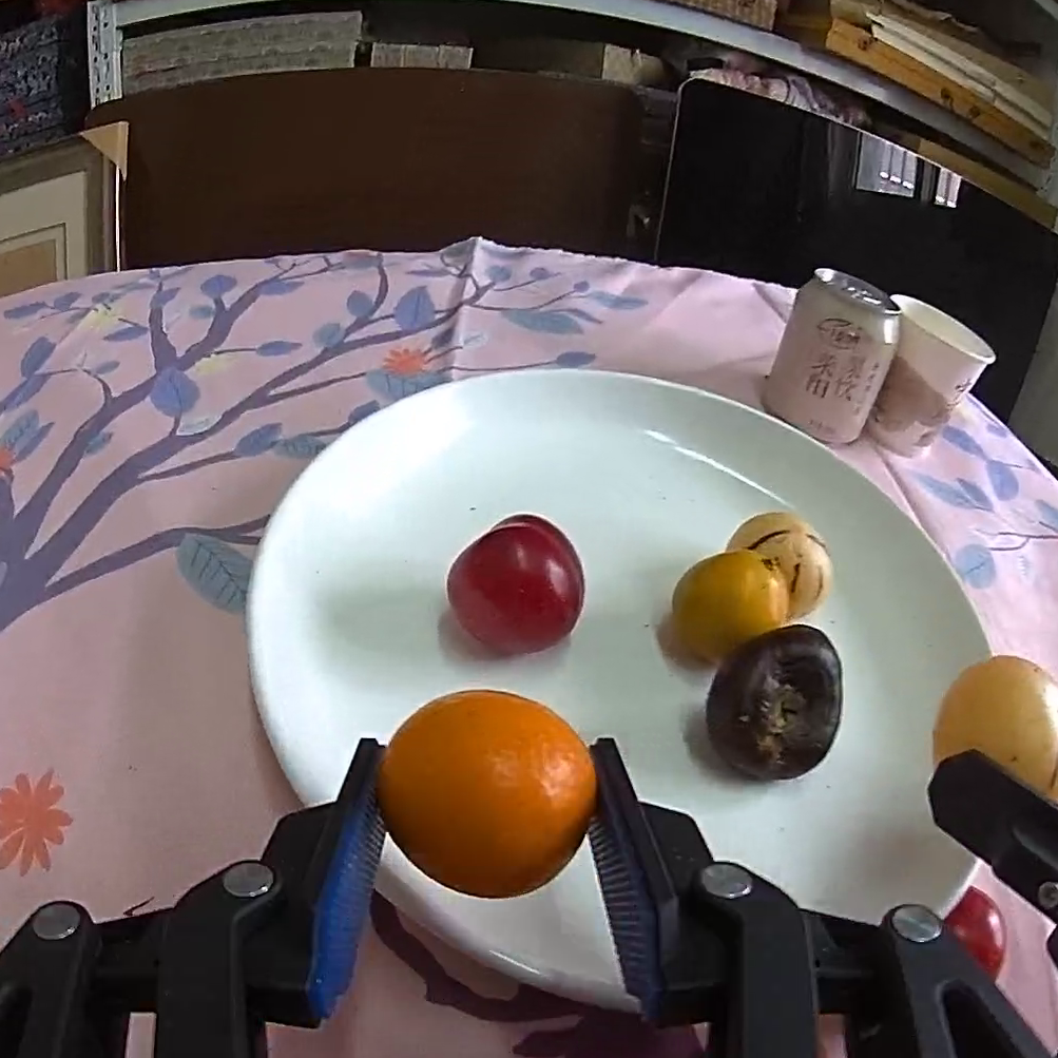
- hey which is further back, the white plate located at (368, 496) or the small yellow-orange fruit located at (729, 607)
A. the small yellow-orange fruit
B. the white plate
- B. the white plate
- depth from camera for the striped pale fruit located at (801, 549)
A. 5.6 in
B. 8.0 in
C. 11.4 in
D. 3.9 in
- B. 8.0 in
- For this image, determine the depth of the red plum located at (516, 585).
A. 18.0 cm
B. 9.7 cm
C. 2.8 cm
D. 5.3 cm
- A. 18.0 cm
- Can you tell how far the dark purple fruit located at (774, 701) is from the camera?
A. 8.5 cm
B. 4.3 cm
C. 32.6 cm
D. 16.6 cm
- D. 16.6 cm
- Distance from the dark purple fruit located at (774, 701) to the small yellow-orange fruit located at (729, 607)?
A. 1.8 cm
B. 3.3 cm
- B. 3.3 cm
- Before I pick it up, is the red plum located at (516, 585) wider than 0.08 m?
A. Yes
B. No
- B. No
